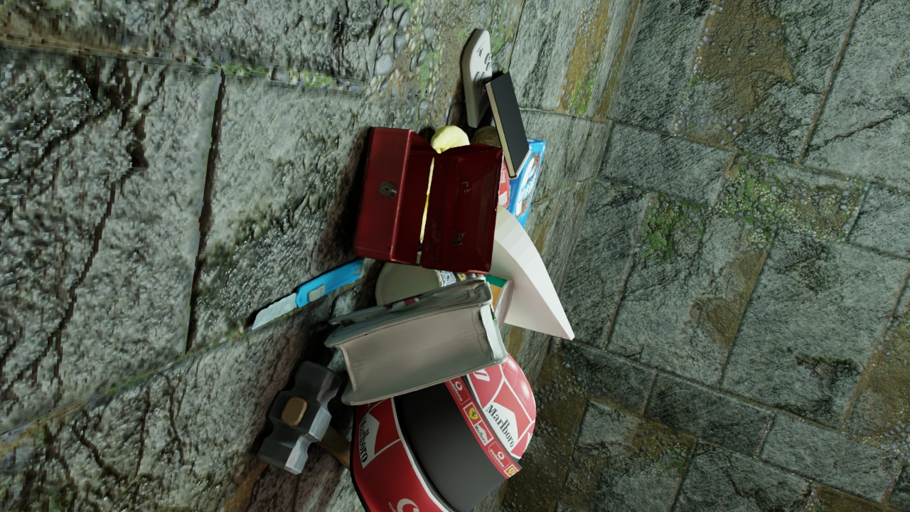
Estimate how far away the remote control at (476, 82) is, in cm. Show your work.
Edge pixels: (474, 30), (479, 124)
Actual span across the view: about 14.5 cm
Span in pixels = sqrt((479 - 474)^2 + (124 - 30)^2) = 94 px
Focal length: about 650 px
Distance = focal length * actual span / span in pixels = 650 * 14.5 / 94 = 100.3 cm
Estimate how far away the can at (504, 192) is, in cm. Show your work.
Edge pixels: (483, 126), (506, 208)
Actual span across the view: about 14.8 cm
Span in pixels = sqrt((506 - 483)^2 + (208 - 126)^2) = 85 px
Distance = focal length * actual span / span in pixels = 650 * 14.8 / 85 = 113.2 cm
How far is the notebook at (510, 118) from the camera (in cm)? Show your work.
Edge pixels: (493, 78), (519, 174)
Actual span across the view: about 16.2 cm
Span in pixels = sqrt((519 - 493)^2 + (174 - 78)^2) = 99 px
Distance = focal length * actual span / span in pixels = 650 * 16.2 / 99 = 106.4 cm
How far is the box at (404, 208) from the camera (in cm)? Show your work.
Edge pixels: (362, 190), (497, 209)
Actual span across the view: about 16.5 cm
Span in pixels = sqrt((497 - 362)^2 + (209 - 190)^2) = 136 px
Distance = focal length * actual span / span in pixels = 650 * 16.5 / 136 = 78.9 cm
